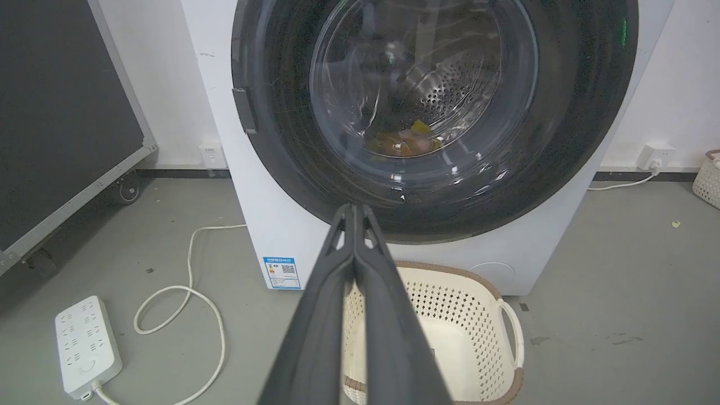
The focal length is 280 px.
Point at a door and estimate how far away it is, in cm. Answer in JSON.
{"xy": [568, 147], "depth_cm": 36.6}
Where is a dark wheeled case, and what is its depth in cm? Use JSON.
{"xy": [62, 113], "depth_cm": 72.1}
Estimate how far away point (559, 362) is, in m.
0.532
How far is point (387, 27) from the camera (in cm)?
36.1
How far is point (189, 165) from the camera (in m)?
1.132
